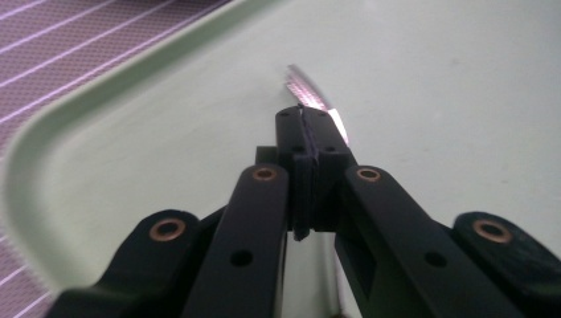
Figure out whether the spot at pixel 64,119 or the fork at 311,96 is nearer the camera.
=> the spot at pixel 64,119
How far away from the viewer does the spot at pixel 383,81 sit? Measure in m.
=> ~0.148m
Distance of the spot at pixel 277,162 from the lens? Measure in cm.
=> ~8.4cm
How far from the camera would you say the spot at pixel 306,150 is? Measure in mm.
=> ~83mm
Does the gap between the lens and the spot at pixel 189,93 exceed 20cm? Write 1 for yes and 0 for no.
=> 0
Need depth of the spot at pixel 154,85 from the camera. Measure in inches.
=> ~4.7in
